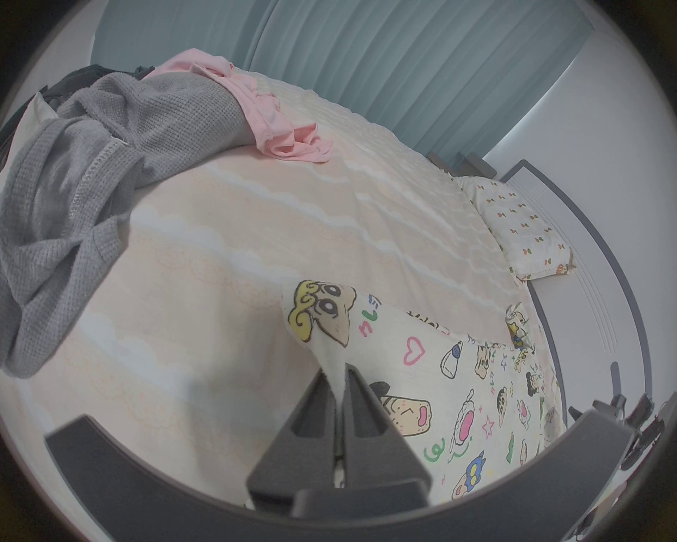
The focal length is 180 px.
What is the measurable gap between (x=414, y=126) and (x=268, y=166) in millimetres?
1310

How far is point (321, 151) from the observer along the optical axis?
0.239 m

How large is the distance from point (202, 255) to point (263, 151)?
14.9 centimetres

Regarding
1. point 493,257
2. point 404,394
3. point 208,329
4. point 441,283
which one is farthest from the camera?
point 493,257

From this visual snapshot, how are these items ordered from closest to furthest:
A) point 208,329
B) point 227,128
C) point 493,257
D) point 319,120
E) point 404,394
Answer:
point 208,329 < point 404,394 < point 227,128 < point 319,120 < point 493,257

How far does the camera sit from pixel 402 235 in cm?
21.4

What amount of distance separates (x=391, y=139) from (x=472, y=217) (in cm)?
45.5

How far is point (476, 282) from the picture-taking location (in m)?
0.267

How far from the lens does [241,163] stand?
0.156m

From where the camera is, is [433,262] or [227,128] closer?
[227,128]

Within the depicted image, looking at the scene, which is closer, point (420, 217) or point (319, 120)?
point (420, 217)

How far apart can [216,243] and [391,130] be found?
136.4 cm

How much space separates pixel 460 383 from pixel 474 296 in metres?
0.157

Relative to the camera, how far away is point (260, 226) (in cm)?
12.6

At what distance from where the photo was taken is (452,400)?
114mm

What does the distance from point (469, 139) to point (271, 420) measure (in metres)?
1.715

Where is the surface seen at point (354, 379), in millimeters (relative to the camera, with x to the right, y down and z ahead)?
(8, 50, 76)

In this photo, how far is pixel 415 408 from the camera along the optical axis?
98 mm

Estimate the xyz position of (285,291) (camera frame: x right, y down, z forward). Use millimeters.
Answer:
(-30, 12, 102)

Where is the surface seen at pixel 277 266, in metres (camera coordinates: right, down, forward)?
(-0.038, -0.003, 0.115)

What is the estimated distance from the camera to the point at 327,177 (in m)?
0.208

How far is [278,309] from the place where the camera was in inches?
3.87

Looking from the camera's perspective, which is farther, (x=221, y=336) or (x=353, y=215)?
(x=353, y=215)
